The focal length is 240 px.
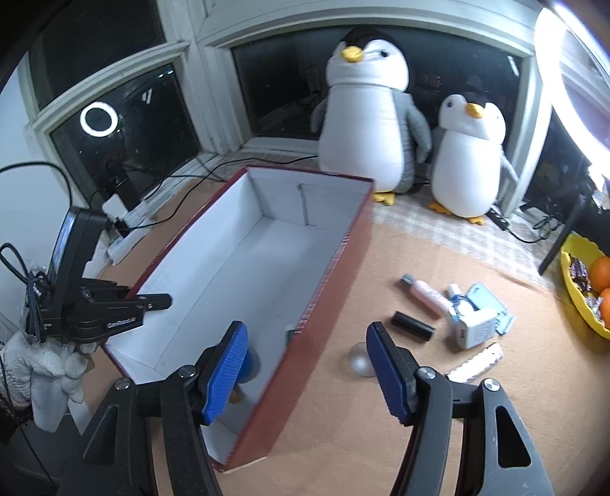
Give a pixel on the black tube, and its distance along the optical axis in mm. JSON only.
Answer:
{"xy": [413, 326], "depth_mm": 234}

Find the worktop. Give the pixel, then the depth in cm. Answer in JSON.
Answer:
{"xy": [381, 419], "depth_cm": 19.0}

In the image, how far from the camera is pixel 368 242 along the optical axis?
313mm

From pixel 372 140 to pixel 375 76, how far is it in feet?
0.34

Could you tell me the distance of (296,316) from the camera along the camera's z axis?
27.6 cm

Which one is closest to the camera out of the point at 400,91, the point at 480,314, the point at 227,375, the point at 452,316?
the point at 227,375

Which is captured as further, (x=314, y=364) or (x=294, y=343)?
(x=314, y=364)

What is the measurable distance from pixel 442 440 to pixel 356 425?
0.616 feet

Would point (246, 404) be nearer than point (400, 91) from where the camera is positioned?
Yes

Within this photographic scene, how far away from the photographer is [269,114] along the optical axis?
55.1 centimetres

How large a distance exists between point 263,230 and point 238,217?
0.164ft

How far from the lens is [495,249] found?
293mm

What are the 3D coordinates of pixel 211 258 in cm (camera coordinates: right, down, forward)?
(-13.4, -0.8, 31.3)

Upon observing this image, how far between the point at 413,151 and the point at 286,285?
0.30 metres

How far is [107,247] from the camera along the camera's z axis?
1.286 feet

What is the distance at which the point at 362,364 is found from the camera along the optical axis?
8.62 inches

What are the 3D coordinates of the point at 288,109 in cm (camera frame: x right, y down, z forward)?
(-5.2, -45.7, 58.3)

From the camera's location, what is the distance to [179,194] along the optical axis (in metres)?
0.51

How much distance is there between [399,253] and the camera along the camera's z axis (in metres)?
0.31
